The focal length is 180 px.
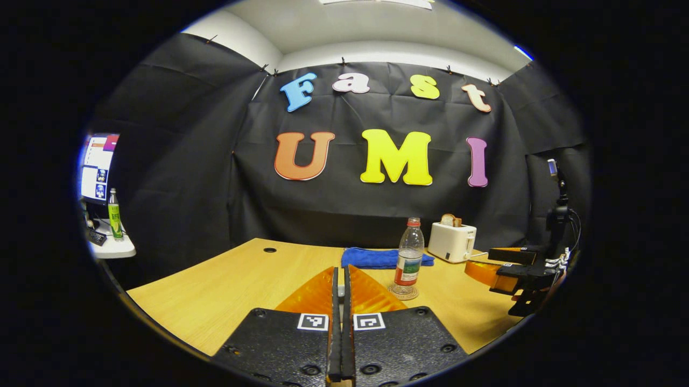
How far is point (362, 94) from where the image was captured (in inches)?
32.07

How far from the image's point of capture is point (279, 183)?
2.597 ft

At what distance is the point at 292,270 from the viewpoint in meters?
0.46

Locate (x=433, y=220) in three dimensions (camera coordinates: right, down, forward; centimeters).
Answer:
(41.6, 12.4, 70.7)

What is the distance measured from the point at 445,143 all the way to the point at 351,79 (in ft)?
2.37

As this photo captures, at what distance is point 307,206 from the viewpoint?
0.76 meters

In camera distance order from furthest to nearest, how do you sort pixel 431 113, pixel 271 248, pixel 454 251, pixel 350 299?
1. pixel 431 113
2. pixel 271 248
3. pixel 454 251
4. pixel 350 299

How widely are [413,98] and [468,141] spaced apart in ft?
1.36

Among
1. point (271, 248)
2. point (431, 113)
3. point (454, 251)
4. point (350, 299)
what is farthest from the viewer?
point (431, 113)

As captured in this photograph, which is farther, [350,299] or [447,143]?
[447,143]

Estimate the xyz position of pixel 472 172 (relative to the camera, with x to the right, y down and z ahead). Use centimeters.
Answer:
(65.3, -14.1, 67.7)

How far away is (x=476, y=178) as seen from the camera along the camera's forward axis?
0.67 m

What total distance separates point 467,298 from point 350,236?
1.813 ft

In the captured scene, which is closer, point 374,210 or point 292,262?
point 292,262

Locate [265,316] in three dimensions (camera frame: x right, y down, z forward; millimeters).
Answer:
(-38, 67, 58)

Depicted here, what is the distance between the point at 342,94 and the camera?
2.757 feet

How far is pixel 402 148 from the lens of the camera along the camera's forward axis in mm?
751

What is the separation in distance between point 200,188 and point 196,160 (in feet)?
0.52

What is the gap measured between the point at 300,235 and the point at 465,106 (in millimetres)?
1297

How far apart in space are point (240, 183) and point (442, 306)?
1022mm

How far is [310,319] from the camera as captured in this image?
0.06 m

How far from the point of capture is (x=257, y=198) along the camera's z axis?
79.3 centimetres

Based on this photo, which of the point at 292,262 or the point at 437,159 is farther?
the point at 437,159
